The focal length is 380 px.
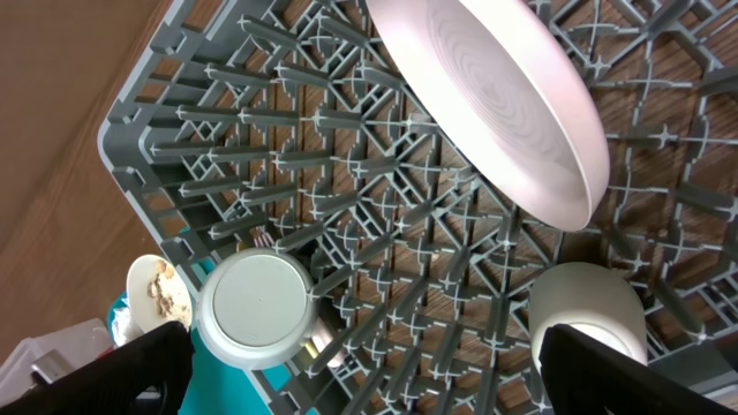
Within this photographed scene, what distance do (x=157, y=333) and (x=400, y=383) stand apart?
0.955ft

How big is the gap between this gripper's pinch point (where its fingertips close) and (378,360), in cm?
32.7

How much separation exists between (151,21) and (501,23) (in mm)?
496

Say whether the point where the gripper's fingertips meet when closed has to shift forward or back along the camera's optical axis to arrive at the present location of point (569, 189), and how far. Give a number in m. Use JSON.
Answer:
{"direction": "forward", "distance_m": 0.121}

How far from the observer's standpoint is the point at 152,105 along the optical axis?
1.283ft

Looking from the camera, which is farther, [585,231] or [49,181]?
[49,181]

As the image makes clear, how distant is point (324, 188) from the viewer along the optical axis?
0.391 metres

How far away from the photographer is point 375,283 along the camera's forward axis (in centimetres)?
39.0

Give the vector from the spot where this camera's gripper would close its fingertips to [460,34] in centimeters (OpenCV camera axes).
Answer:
(6.1, -14.4, 14.3)

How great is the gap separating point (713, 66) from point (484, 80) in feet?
0.505

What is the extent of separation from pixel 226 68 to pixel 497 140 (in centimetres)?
25.0

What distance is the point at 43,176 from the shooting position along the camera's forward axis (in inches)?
24.34

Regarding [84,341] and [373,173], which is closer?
[373,173]

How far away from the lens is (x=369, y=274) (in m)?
0.380

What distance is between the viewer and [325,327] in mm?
393

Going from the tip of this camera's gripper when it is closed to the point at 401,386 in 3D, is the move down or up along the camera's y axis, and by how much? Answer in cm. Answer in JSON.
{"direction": "down", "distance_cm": 12.6}

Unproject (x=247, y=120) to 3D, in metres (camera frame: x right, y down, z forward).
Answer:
(-0.106, -0.077, 0.335)

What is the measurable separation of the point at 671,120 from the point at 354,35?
0.830ft

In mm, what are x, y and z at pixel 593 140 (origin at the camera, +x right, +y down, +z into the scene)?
(87, -25, 142)

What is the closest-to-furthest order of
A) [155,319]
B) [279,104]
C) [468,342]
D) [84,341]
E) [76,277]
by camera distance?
[468,342] → [279,104] → [155,319] → [84,341] → [76,277]

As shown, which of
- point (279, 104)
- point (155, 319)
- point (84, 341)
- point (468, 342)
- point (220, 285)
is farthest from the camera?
point (84, 341)

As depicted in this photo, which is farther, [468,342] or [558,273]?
[468,342]

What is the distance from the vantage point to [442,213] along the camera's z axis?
342 mm

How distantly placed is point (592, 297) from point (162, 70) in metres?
0.413

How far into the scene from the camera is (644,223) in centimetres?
28.8

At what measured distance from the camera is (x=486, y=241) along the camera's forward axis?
33.8cm

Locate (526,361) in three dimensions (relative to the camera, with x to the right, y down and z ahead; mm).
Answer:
(146, 142, 338)
